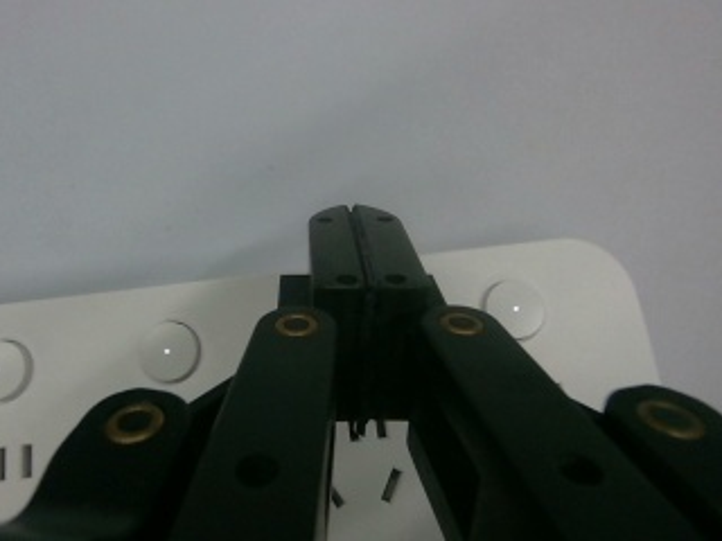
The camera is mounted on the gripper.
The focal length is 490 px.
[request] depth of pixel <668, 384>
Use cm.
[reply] It's 15.2 cm away.
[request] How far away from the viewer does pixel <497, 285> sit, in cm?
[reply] The camera is 12.2 cm from pixel <497, 285>.
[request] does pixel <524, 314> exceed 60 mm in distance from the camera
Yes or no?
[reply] Yes
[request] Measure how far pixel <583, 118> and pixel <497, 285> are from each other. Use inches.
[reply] That's roughly 3.2 in.
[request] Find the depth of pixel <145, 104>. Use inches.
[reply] Depth: 6.4 in.
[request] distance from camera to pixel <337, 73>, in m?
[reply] The depth is 0.167 m.
